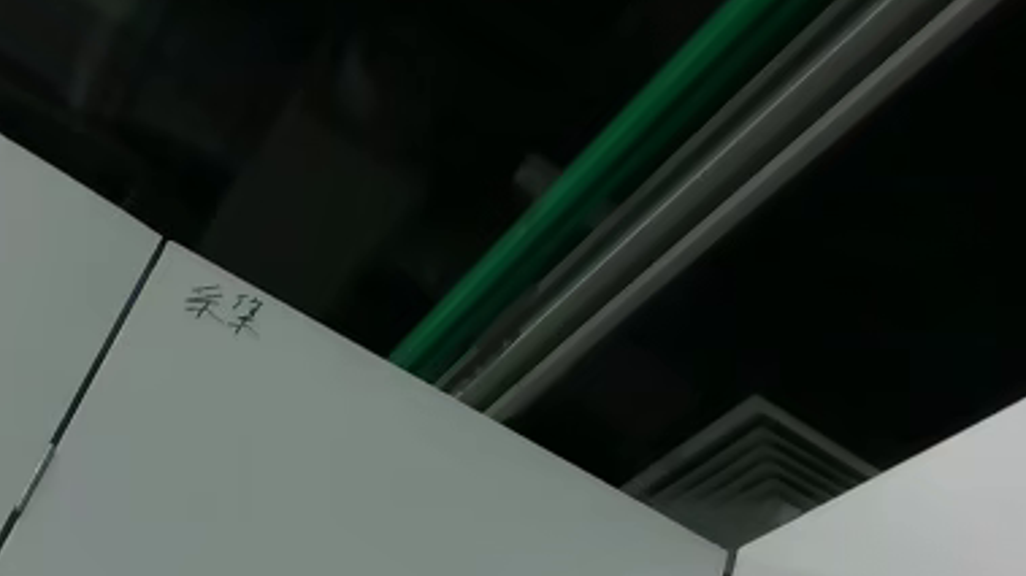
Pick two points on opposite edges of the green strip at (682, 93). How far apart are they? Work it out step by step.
Actual size ≈ 8.8 cm
Opposite edges: (660, 71), (706, 117)
Size in the image = sqrt((706 - 660)^2 + (117 - 71)^2) = 65 px
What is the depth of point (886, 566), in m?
0.865
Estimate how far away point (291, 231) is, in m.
2.868
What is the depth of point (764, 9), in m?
2.073
